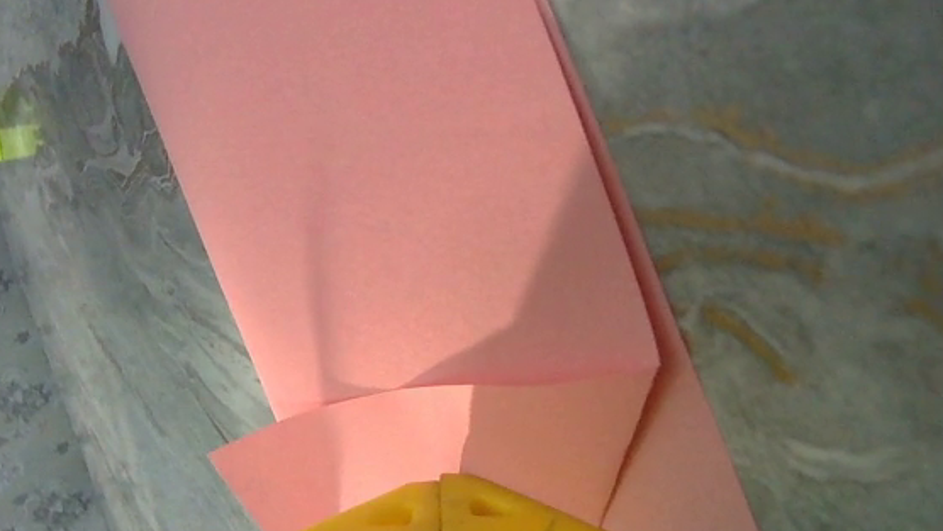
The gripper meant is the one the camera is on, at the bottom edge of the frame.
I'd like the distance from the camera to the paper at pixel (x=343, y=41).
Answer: 85 mm or so.
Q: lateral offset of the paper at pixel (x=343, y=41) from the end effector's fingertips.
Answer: It comes to 13 mm left.
